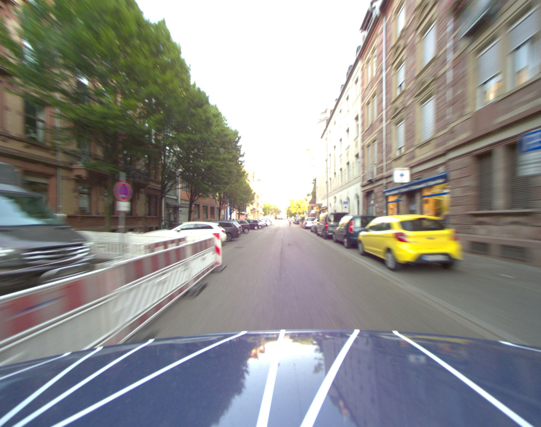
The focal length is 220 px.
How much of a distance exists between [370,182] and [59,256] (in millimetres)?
16807

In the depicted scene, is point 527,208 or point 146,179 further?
point 146,179

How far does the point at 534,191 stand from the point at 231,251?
11296 mm

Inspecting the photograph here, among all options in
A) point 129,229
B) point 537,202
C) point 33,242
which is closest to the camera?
point 33,242

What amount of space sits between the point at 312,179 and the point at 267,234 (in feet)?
122

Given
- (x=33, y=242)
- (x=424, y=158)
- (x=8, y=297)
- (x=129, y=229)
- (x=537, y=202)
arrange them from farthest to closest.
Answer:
(x=129, y=229)
(x=424, y=158)
(x=537, y=202)
(x=33, y=242)
(x=8, y=297)

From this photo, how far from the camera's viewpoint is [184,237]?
11.9 m

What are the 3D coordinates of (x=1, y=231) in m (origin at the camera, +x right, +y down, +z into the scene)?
(-5.13, 0.37, 4.50)

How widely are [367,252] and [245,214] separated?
67052 mm

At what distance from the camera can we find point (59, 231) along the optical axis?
5.60m

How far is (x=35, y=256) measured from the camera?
14.1 feet

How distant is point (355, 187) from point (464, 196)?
13.0 m

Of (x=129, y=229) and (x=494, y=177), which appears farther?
(x=129, y=229)

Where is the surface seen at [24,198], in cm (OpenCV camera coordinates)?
(-577, -35, 554)

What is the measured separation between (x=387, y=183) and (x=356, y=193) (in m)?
6.17

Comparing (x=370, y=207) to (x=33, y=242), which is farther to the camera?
(x=370, y=207)

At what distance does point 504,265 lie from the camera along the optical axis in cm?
600

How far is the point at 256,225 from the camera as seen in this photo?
107ft

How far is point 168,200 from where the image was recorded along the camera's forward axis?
86.1 feet

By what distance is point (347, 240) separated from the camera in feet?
32.6

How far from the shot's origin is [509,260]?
593 centimetres

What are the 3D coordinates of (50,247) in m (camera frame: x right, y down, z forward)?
(-4.38, 0.70, 4.64)

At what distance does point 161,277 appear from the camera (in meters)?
3.72
